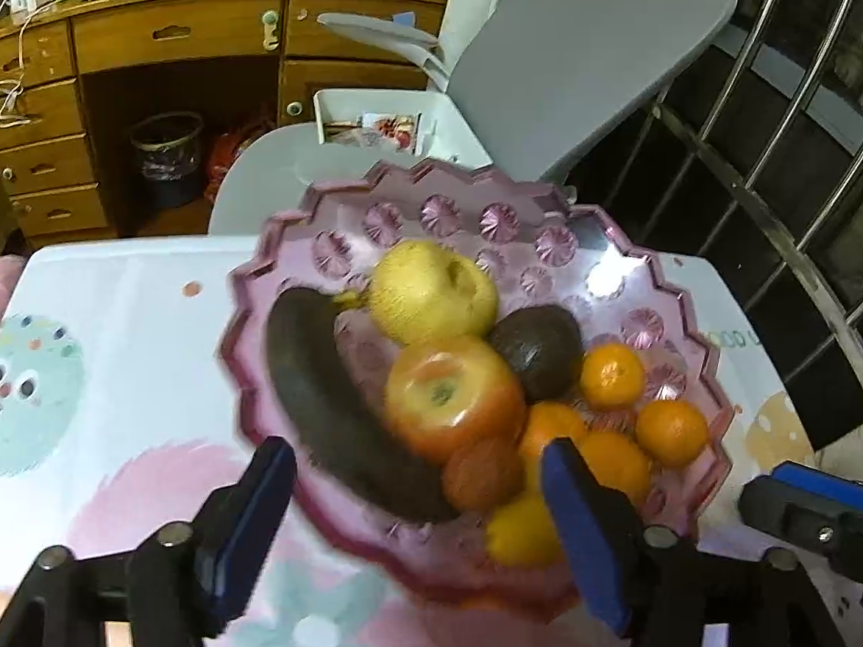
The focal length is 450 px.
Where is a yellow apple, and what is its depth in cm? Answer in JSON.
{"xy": [433, 292], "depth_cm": 22.5}
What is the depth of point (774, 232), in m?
0.432
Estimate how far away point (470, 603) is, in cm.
13.6
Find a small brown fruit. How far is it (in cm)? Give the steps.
Location: (482, 472)
Endpoints: (444, 493), (523, 462)
Size in the image = √((523 - 444)² + (493 - 462)²) = 85 px
True size ≈ 3.4 cm
Distance = focal length × true size / size in the image = 450 × 3.4 / 85 = 18.0 cm
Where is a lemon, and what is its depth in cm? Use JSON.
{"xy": [522, 530], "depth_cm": 15.6}
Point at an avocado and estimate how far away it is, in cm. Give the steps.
Location: (535, 351)
Endpoints: (518, 309), (570, 389)
Size in the image = √((570 - 518)² + (389 - 309)²) = 95 px
True size ≈ 5.3 cm
Distance = focal length × true size / size in the image = 450 × 5.3 / 95 = 25.1 cm
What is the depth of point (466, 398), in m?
0.192
